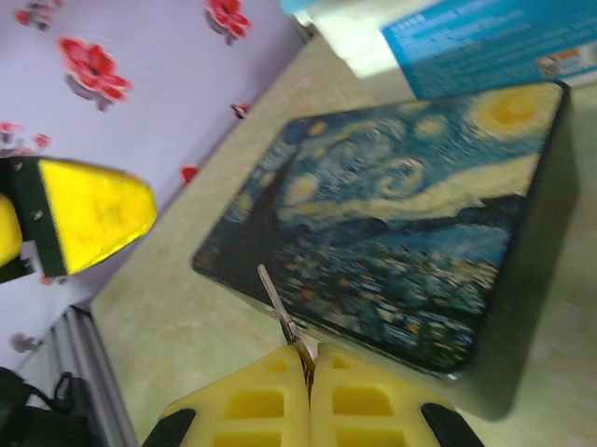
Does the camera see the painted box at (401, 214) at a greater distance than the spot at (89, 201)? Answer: yes
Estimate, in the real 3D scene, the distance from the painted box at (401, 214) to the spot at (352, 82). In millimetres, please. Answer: about 375 millimetres
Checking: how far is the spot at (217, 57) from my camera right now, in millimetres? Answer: about 716 millimetres
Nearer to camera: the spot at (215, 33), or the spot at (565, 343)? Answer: the spot at (565, 343)
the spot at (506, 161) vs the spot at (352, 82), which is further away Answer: the spot at (352, 82)
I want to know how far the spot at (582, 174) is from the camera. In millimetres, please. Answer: about 249 millimetres
